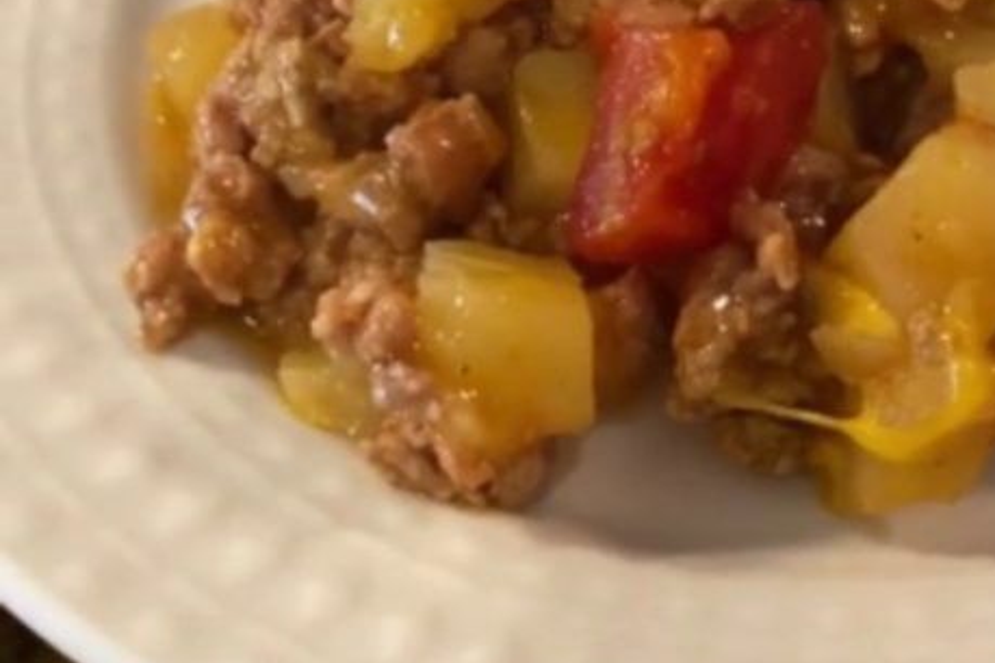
Operator: Estimate the camera's range to the diced tomato piece at (690,131).
Options: 38.1 cm | 23.6 cm
Robot: 38.1 cm
Operator: I'd like to know the width of the diced tomato piece at (690,131).
Options: 2.5 cm | 1.2 cm
Robot: 2.5 cm
Operator: How far does the camera sit from the diced potato chunk at (957,230)?
Options: 20.0 cm | 37.6 cm | 10.6 cm | 70.8 cm
Robot: 37.6 cm
Operator: Q: distance between the diced tomato piece at (690,131) and the diced potato chunk at (957,230)?
Options: 8.8 cm | 6.1 cm | 4.3 cm | 3.0 cm
Robot: 3.0 cm
Operator: Measure the diced tomato piece at (690,131) for me, longest side.
Options: 1.8 cm | 7.3 cm | 3.6 cm | 0.9 cm
Robot: 3.6 cm
